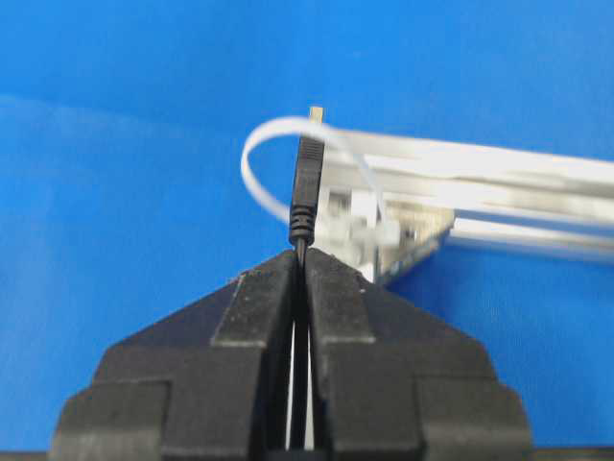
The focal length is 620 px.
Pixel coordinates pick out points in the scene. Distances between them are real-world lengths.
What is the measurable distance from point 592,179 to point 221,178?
14.1 centimetres

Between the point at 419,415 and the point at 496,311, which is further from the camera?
the point at 496,311

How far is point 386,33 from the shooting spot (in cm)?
29.8

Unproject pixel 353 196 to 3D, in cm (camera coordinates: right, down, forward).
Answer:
(1.8, -1.5, 21.9)

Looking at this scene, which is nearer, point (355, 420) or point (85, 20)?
point (355, 420)

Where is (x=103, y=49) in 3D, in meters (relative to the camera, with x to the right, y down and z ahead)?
(-0.094, -0.089, 0.293)

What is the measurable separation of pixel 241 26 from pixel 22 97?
10.6 centimetres

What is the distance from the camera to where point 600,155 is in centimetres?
26.2

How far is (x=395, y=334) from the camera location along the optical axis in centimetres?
8.8

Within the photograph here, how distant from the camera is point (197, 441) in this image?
66 millimetres

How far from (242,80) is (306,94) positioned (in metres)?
0.030

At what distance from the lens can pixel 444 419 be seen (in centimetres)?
6.9

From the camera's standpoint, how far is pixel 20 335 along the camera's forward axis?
0.221m

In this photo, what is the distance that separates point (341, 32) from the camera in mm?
298

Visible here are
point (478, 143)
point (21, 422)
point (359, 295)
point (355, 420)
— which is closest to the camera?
point (355, 420)

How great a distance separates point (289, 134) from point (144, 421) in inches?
8.21

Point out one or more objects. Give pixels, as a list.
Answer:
- wire [304, 187]

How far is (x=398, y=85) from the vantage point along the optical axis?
28.1cm
